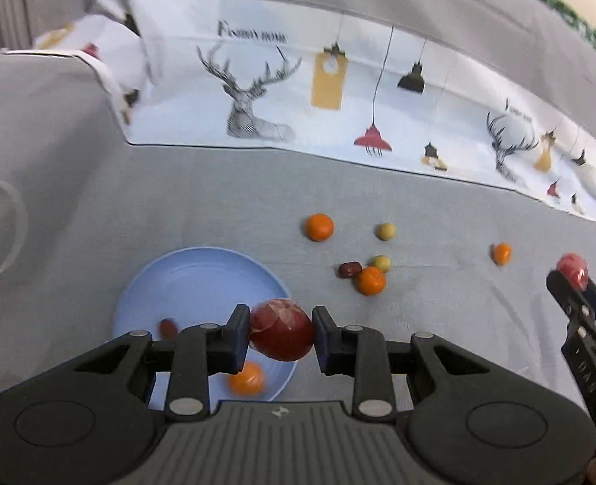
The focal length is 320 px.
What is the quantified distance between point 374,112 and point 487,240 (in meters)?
0.327

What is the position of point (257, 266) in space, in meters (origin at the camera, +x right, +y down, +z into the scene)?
(-0.048, 0.028, 0.374)

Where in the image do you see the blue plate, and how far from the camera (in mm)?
[189, 288], 353 mm

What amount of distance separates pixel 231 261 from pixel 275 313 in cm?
24.6

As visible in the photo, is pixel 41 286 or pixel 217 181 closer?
pixel 41 286

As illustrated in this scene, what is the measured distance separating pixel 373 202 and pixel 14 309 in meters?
0.508

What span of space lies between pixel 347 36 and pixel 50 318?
623 mm

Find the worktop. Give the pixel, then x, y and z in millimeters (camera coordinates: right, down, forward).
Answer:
(206,206), at (-127, -50, 434)

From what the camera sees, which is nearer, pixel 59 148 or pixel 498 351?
pixel 59 148

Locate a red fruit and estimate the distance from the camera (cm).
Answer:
(282, 331), 13.4 cm

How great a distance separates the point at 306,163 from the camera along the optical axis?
1.716ft

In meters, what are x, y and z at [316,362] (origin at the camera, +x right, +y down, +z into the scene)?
(0.022, 0.137, 0.349)

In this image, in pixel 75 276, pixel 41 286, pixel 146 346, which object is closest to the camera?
pixel 146 346

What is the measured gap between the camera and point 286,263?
0.416 metres

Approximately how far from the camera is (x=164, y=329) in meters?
0.308

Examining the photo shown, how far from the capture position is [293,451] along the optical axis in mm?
49

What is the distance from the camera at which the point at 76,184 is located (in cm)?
33.7

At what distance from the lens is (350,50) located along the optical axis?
51.2 cm

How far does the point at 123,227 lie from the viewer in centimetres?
37.8

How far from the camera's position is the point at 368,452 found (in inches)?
1.91
